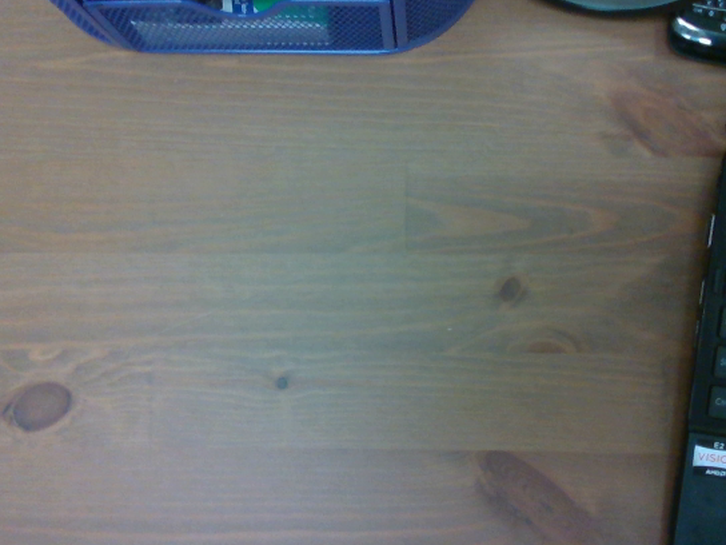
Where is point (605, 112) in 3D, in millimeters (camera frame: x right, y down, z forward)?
(115, -76, 385)

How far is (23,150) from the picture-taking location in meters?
0.403

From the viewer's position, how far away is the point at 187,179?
39.7 centimetres

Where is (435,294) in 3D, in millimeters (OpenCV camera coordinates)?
(35, 11, 387)

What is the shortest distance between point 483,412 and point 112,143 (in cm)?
22.2

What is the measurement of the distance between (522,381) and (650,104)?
14.5 cm

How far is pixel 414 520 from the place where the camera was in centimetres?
38.2

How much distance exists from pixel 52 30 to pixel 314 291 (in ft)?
0.601

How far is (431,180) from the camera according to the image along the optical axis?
389 millimetres

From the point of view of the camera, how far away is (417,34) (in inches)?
15.07

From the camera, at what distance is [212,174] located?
39.7 centimetres

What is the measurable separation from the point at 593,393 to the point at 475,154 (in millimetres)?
126

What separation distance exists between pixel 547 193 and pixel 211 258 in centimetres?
16.5

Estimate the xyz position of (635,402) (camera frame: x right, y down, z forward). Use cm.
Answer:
(12.7, 6.1, 37.8)

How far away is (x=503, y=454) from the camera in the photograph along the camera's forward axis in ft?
1.250

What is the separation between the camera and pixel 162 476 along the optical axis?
39.1 centimetres

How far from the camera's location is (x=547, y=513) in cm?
37.8

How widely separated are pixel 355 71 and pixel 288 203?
72 mm
